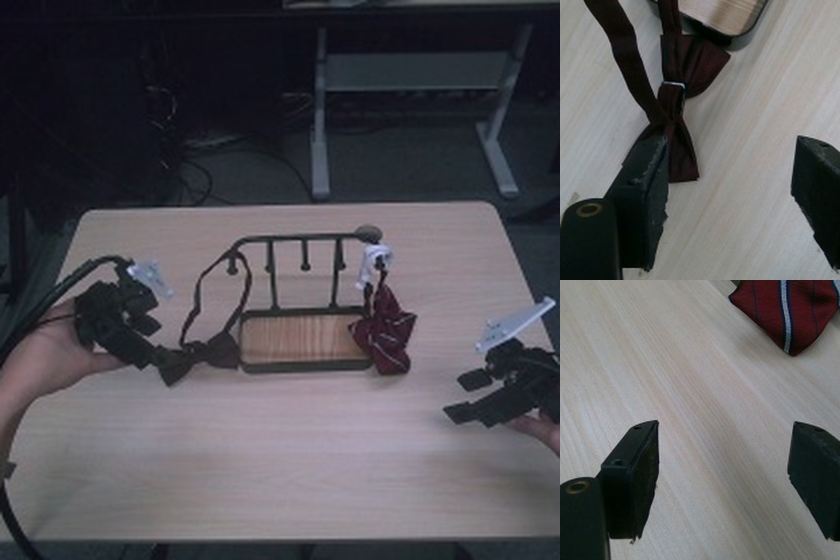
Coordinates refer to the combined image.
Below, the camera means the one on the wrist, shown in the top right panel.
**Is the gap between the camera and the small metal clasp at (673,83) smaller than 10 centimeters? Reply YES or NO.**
NO

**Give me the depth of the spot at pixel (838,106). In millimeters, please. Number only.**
232

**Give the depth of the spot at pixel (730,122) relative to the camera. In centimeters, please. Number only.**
23.8

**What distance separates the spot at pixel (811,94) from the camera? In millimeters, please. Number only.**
235

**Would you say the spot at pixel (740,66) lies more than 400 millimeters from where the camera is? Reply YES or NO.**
NO

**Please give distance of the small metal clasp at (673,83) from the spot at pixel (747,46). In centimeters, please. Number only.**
6.9

